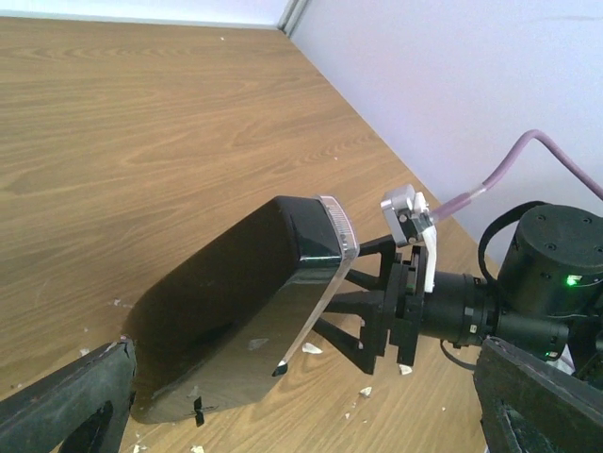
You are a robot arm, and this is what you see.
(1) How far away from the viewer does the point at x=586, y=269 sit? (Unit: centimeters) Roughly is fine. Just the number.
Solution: 22
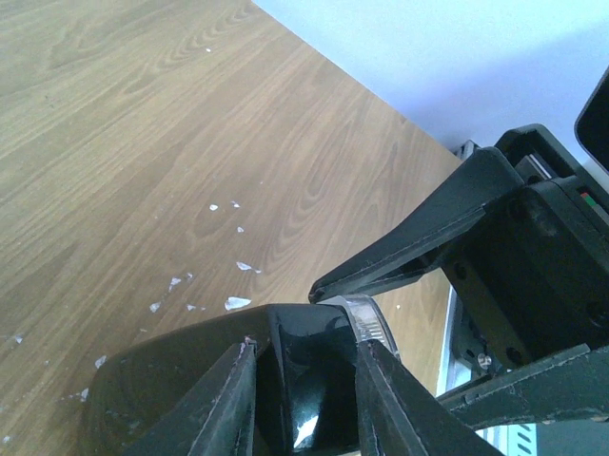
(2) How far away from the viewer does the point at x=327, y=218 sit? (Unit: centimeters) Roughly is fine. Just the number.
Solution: 40
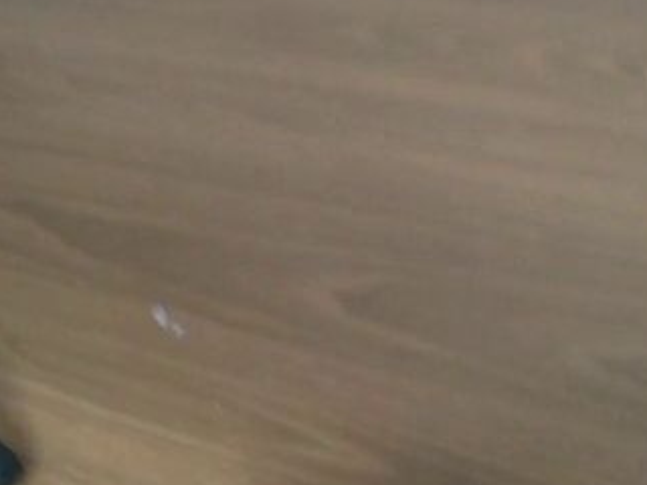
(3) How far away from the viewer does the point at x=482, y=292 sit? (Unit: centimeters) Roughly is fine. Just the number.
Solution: 35
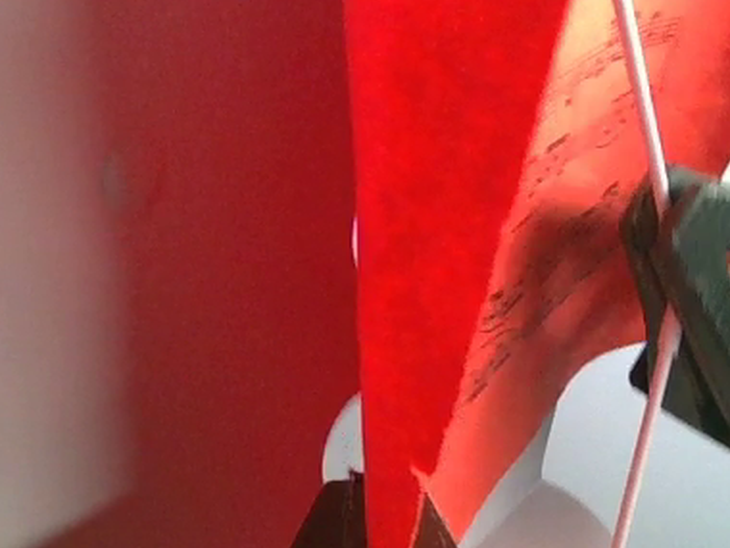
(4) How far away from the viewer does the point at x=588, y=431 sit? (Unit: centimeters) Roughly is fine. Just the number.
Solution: 62
